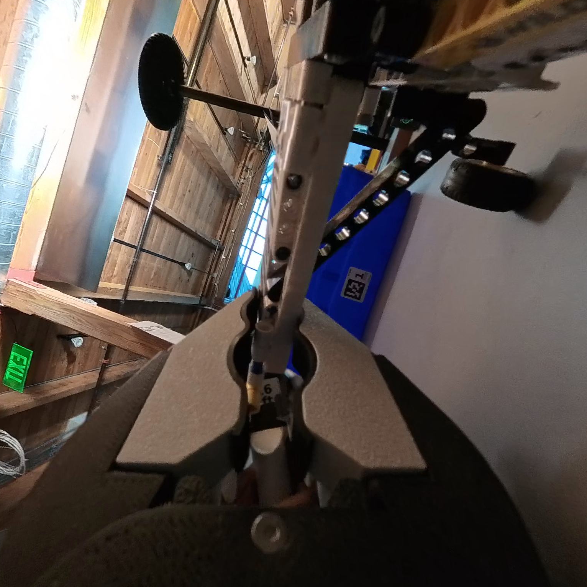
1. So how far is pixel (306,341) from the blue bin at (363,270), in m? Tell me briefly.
The Euclidean distance from pixel (306,341) to the blue bin at (363,270) measures 0.317 m.
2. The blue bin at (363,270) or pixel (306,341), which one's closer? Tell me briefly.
Looking at pixel (306,341) and the blue bin at (363,270), the camera sits closer to pixel (306,341).
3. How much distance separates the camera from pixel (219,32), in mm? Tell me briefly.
Pixel (219,32) is at a depth of 4458 mm.
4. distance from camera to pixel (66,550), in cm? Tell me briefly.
Pixel (66,550) lies at roughly 4.5 cm from the camera.
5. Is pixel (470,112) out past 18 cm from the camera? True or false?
false
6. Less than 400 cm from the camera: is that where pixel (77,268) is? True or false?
true
